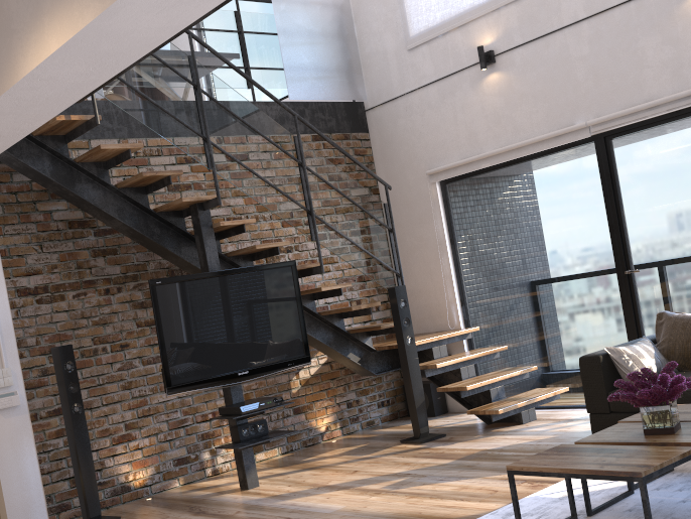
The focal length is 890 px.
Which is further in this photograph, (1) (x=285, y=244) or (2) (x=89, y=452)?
(1) (x=285, y=244)

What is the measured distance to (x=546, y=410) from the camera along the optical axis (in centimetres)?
727

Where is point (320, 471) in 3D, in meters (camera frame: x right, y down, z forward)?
(-0.17, 1.51, 6.29)

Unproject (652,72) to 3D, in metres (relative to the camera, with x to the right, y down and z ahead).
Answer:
(2.10, -1.28, 6.38)

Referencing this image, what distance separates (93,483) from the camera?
5.73 meters

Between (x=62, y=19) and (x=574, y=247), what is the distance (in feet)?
16.0

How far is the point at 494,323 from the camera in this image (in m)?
7.68

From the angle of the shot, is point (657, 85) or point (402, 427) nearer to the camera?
point (657, 85)

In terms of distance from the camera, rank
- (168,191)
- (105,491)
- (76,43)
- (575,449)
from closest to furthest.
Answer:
(76,43), (575,449), (105,491), (168,191)

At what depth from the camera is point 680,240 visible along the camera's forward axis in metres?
6.43

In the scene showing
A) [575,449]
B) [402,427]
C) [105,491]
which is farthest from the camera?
[402,427]

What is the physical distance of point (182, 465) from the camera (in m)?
6.63

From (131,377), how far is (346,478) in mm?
1781

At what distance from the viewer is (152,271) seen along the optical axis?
671 centimetres

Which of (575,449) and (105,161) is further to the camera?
(105,161)

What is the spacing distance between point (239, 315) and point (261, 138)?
1285mm

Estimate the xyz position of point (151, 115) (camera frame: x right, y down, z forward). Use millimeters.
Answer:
(-1255, -929, 5797)

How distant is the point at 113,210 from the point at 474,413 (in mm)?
3023

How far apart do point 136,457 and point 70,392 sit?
36.5 inches

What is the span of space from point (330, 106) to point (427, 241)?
4.92 ft

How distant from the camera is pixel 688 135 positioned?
249 inches

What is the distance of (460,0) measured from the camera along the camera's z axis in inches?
296

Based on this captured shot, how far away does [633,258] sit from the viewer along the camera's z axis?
6700 millimetres
